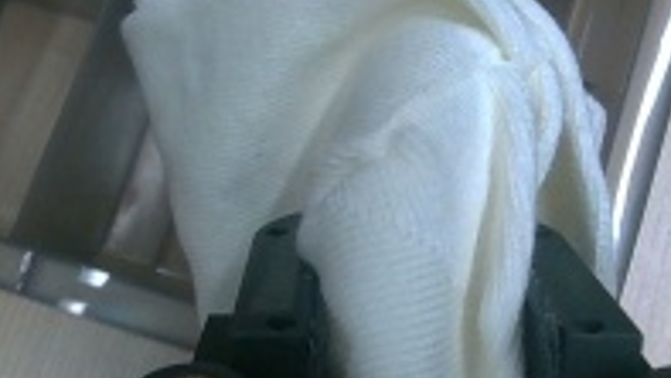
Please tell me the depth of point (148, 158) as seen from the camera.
222 mm
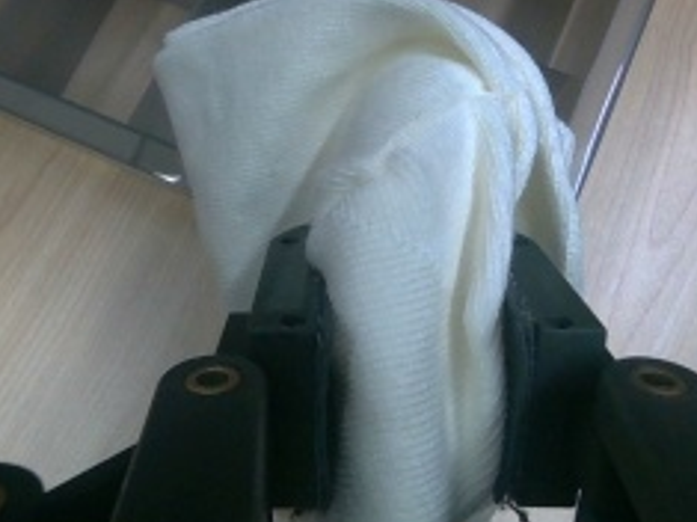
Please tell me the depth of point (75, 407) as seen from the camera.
227 mm
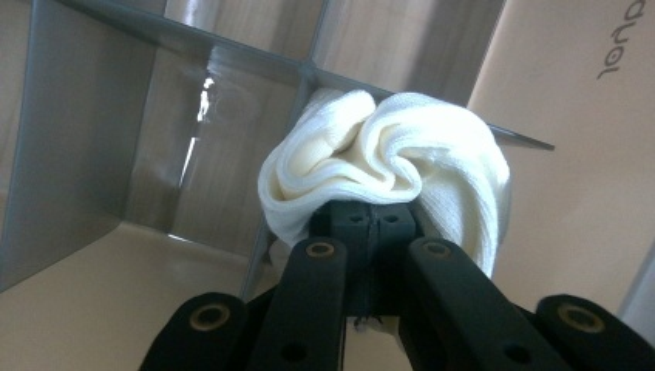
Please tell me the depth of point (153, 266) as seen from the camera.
114 mm
